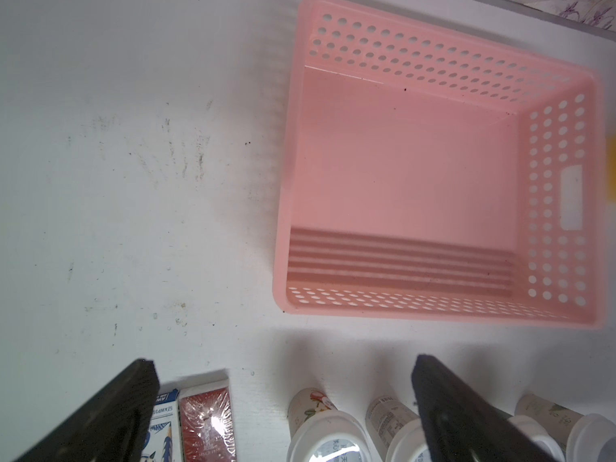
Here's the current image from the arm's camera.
In the picture from the camera on the wrist, what's the up/down difference between the yogurt cup at pixel (x=395, y=430) and the gripper's direction line? (Unit: m) -> 0.199 meters down
In this wrist-cam shot, is the yogurt cup at pixel (x=395, y=430) right of the fingers? True or false? -> true
How far must I translate sideways so my jaws align with the pink basket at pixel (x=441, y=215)? (Unit: m) -> 0.190 meters to the right
Along the approach direction, how far is the yogurt cup at pixel (x=395, y=430) past the fingertips? (Unit: m) -> 0.082 meters
